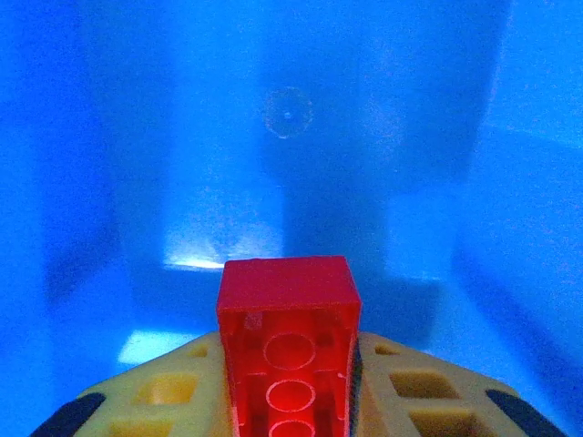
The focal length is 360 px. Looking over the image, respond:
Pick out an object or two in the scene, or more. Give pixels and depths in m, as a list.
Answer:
- blue container floor (291, 118): 0.116 m

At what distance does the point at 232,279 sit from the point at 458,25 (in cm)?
9.7

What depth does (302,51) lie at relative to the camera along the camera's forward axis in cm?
10.9

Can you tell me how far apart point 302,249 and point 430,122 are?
0.061 metres

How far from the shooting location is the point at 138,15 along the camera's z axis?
0.347 feet

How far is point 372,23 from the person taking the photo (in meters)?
0.104

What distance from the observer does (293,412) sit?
0.083m

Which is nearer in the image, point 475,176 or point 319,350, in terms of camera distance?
point 319,350

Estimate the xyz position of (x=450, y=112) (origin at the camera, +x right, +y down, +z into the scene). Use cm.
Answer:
(5.2, -3.4, 11.3)

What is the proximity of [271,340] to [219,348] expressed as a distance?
0.013 meters

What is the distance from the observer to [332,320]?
76mm

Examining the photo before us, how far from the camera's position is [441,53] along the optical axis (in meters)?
0.106

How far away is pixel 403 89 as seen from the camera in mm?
111

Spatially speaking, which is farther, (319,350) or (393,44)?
(393,44)

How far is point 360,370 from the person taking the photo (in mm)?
73

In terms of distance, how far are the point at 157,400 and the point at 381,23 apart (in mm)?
113

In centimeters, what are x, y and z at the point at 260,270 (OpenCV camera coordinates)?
(-0.6, 1.2, 8.5)
